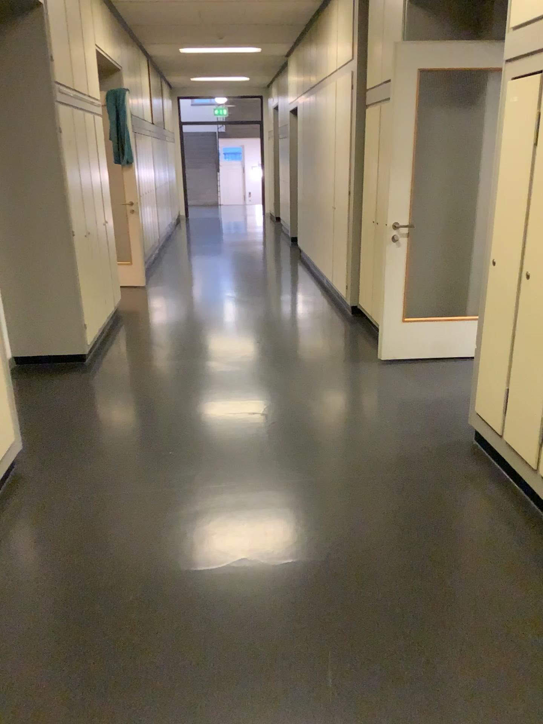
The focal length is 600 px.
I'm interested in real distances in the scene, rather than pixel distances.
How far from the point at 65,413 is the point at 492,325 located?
249 cm

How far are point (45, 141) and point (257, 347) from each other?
210 centimetres

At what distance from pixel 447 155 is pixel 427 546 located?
302 centimetres

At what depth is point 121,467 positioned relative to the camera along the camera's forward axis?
302cm

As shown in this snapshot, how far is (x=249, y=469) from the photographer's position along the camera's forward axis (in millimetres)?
2967

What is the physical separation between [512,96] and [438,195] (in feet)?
6.00

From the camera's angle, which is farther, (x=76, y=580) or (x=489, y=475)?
(x=489, y=475)

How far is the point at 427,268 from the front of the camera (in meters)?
4.50

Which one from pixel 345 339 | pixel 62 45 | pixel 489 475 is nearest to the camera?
pixel 489 475

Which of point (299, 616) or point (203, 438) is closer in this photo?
point (299, 616)

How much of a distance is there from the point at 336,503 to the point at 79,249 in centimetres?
307

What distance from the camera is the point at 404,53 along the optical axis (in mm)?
3838

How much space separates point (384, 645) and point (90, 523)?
52.1 inches

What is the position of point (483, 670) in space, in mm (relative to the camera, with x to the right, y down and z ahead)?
(639, 947, 1793)

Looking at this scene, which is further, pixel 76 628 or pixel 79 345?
pixel 79 345

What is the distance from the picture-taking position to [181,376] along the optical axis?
4227 millimetres

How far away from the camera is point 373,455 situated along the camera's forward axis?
121 inches

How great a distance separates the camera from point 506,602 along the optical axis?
2.06 metres

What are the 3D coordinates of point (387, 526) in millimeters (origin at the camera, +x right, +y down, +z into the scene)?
(486, 713, 2484)

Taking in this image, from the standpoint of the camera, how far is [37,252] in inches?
169

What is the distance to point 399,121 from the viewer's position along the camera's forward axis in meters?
3.98

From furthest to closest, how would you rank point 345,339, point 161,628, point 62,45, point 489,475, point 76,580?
point 345,339 → point 62,45 → point 489,475 → point 76,580 → point 161,628

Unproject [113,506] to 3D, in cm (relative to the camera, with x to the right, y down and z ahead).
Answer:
(-70, 68, 268)
